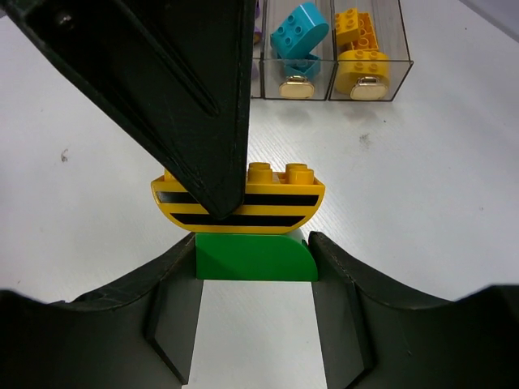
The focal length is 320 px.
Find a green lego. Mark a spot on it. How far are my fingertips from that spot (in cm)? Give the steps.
Where the fingertips would meet: at (256, 238), depth ≈ 14.9 cm
Green lego: at (243, 260), depth ≈ 12.4 cm
Forward = object depth − fingertip depth = 12.4 − 14.9 = -2.5 cm
Right of the fingertips ≈ -0.5 cm
Down from the fingertips ≈ 0.5 cm
Distance = √(forward² + right² + down²) = √((-2.5)² + (-0.5)² + 0.5²) = 2.6 cm
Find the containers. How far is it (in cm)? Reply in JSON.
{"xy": [329, 76], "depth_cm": 35.4}
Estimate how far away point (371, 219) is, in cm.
33.4
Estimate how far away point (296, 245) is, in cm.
12.3
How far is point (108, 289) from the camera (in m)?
0.082
